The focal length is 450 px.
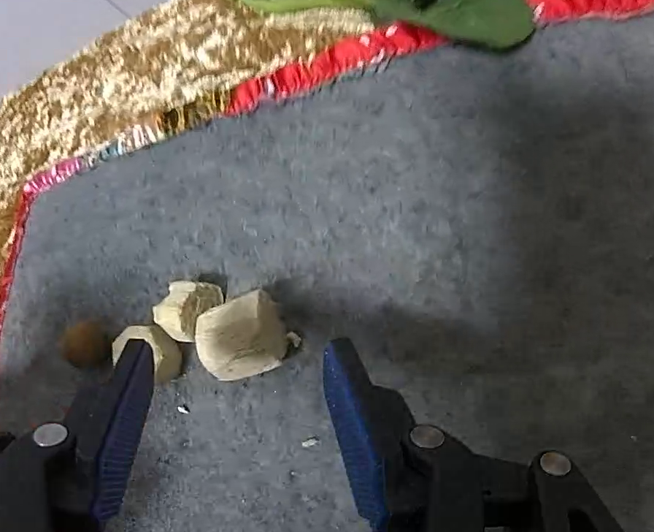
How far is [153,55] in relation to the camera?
0.23 meters

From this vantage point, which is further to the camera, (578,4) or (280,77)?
(280,77)

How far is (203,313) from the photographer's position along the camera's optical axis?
158 mm

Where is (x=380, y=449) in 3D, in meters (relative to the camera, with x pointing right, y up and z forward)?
(0.011, -0.034, 0.080)

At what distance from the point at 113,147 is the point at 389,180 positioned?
0.15m

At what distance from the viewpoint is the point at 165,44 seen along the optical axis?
0.765 feet

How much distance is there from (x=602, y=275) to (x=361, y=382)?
7.9cm

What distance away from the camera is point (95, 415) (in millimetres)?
78

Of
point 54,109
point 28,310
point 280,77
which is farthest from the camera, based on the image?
point 54,109

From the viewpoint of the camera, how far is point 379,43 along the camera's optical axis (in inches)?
6.20

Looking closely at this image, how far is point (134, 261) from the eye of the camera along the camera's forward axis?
0.622 ft

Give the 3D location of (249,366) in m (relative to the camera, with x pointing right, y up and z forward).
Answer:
(-0.025, -0.033, 0.145)

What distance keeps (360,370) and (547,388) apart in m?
0.06

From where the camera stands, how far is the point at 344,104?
0.16 meters

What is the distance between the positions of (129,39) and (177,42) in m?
0.06

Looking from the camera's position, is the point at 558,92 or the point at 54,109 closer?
the point at 558,92

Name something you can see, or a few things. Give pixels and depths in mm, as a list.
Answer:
- bigger pale chunk [241, 336]: 139 mm
- brown fruit [86, 343]: 170 mm

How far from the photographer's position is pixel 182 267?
179 millimetres
